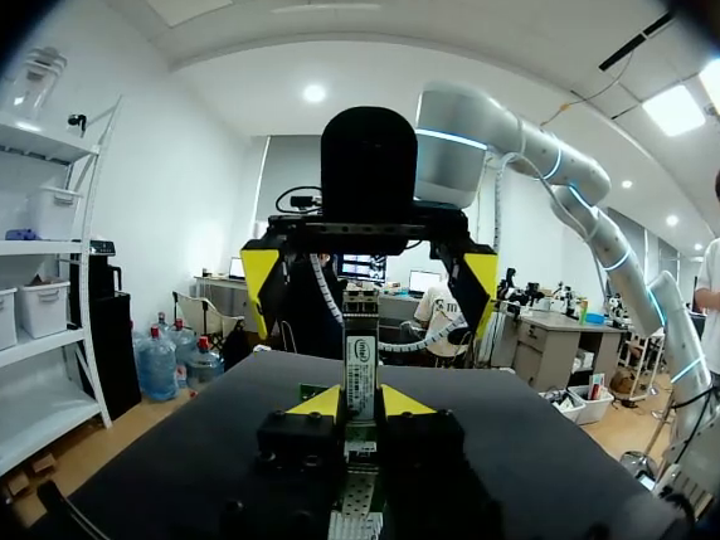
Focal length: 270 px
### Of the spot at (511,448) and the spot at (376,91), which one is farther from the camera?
the spot at (376,91)

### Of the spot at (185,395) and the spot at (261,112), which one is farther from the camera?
the spot at (261,112)

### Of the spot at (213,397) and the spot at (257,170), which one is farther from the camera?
the spot at (257,170)

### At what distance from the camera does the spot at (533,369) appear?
roughly 1.56 m

